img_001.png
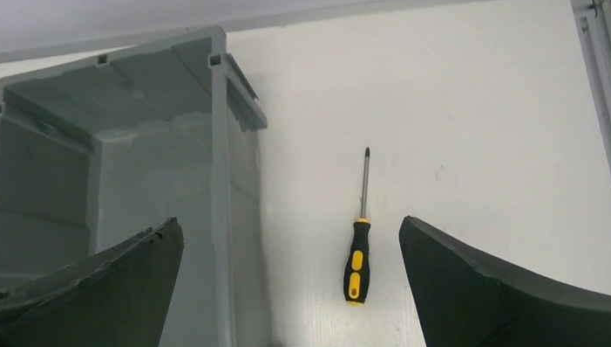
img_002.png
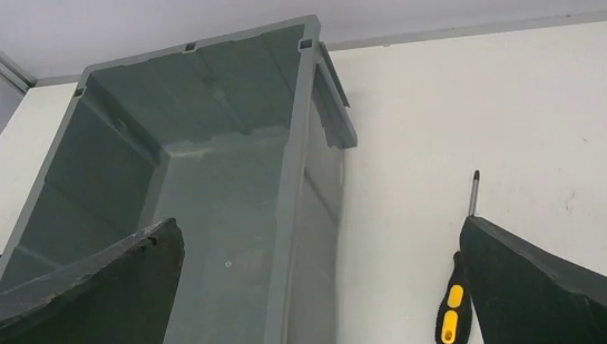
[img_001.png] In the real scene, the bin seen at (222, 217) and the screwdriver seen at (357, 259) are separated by 182 millimeters, point to point.
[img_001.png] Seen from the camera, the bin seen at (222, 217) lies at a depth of 336 millimeters.
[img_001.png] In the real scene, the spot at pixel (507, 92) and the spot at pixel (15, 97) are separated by 620 millimeters, point to point.
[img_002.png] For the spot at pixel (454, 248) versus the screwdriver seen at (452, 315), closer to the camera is the screwdriver seen at (452, 315).
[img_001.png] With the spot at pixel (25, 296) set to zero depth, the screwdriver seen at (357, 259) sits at 371 millimeters.
